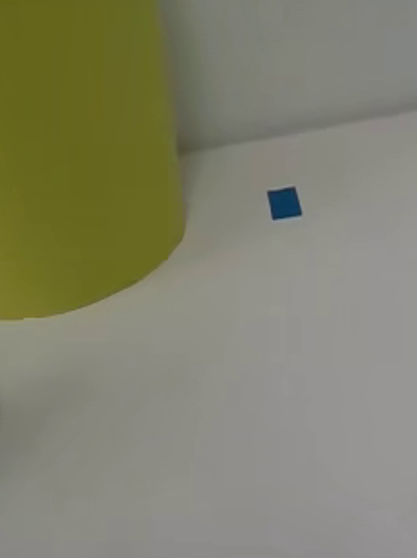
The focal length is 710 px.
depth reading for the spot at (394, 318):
33.8 centimeters
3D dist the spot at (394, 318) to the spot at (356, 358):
3.3 centimeters
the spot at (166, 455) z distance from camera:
29.4 centimeters
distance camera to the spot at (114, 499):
28.1 centimeters
